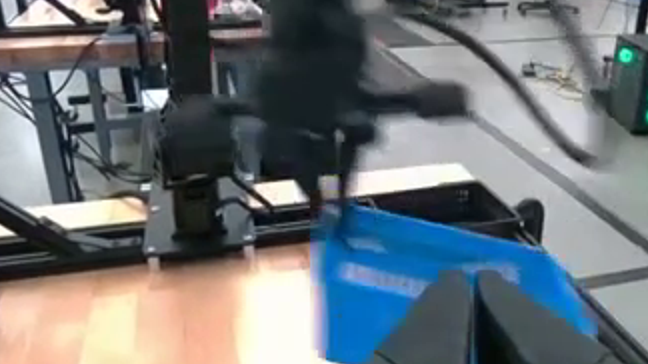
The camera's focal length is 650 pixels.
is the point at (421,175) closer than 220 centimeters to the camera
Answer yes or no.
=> Yes.
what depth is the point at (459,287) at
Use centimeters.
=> 9.5
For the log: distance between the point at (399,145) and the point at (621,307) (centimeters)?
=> 167.6
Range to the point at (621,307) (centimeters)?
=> 206.0
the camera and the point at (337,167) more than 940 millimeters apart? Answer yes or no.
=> No.
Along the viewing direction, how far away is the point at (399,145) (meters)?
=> 3.502
